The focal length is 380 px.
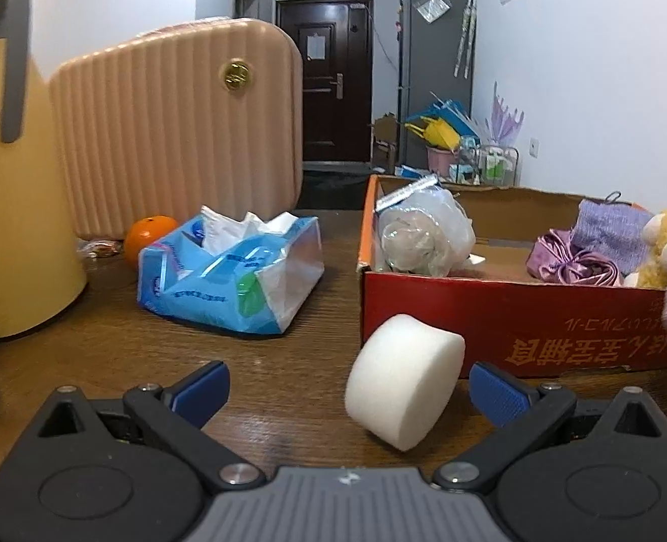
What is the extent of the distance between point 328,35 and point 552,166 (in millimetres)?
3541

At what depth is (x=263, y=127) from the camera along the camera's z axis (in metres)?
0.333

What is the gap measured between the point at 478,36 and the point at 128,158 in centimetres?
277.0

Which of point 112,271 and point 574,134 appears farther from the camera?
point 574,134

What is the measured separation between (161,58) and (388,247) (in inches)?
11.29

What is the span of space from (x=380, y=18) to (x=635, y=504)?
4.721 meters

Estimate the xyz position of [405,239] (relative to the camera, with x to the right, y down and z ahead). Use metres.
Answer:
(0.046, -0.020, 0.236)

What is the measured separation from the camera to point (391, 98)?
412.8cm

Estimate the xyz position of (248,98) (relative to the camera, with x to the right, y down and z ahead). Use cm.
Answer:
(-8.1, -16.0, 32.0)

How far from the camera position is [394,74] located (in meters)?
3.985

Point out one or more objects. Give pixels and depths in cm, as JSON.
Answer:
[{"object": "ribbed pink suitcase", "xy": [177, 127], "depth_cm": 33.1}, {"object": "blue tissue pack", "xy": [232, 278], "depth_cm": 25.2}, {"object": "thick white round foam sponge", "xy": [403, 389], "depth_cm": 14.1}]

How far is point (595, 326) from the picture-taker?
181 mm

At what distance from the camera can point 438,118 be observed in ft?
7.912

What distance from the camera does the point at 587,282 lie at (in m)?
0.235

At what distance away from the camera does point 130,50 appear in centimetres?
29.3

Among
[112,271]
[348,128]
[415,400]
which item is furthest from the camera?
[348,128]

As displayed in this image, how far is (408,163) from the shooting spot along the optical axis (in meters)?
2.897
